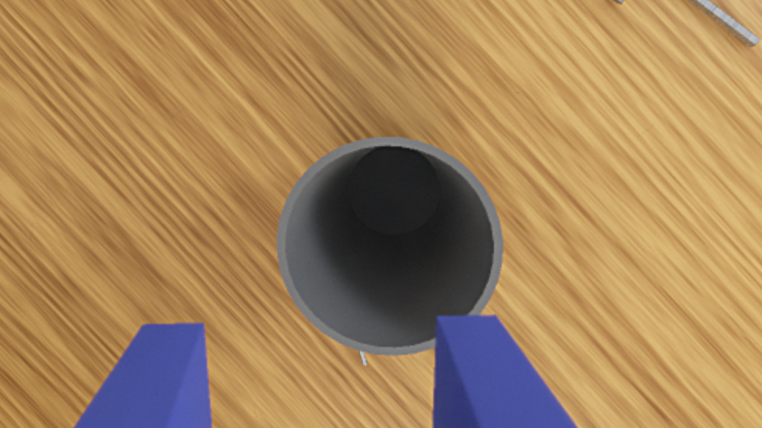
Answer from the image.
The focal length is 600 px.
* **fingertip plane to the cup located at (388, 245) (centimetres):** 19
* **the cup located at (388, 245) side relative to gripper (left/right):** right
